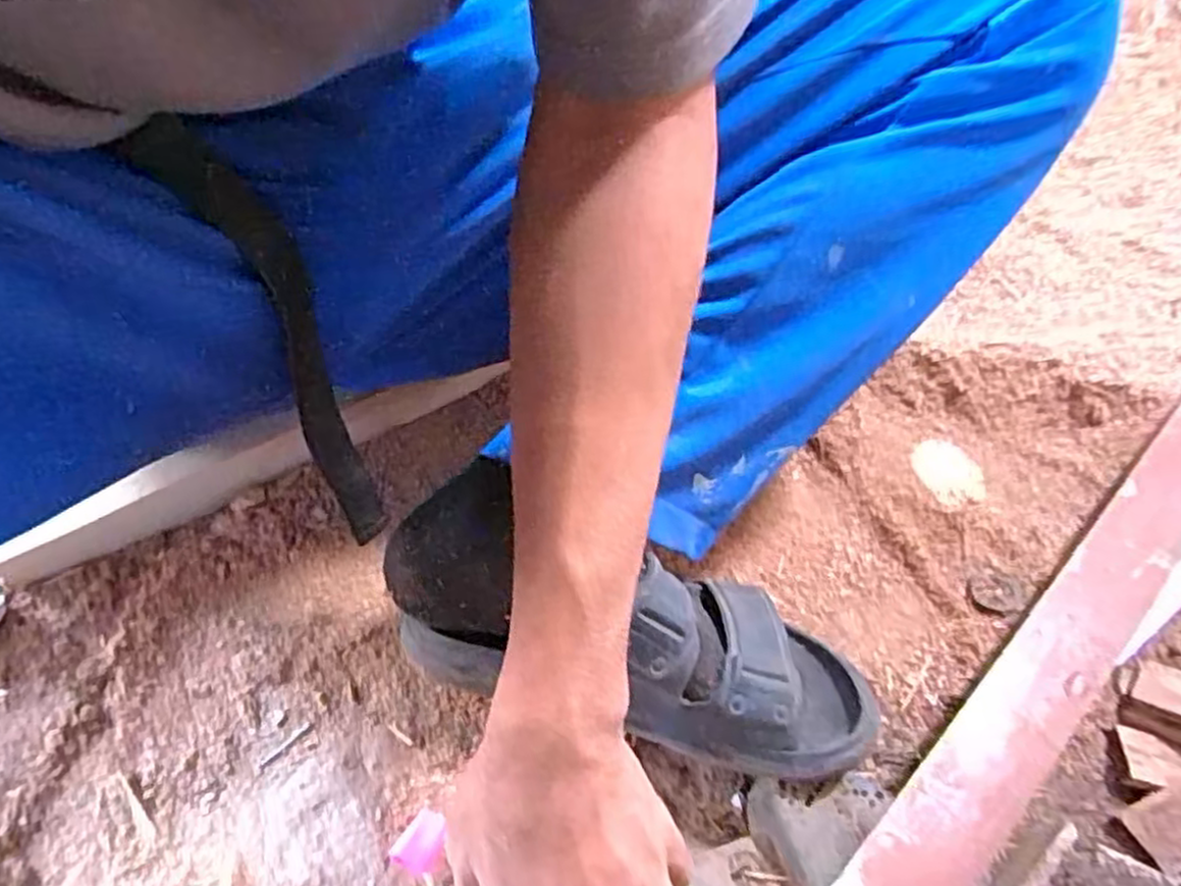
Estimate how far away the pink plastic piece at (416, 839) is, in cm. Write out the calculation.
Endpoints: (425, 808), (425, 877)
Real size ≈ 3.9 cm
Size in the image = 877 - 808 = 69 px
Focal length ≈ 770 px
Depth = focal length * real size / size in the image = 770 * 3.9 / 69 = 43.5 cm
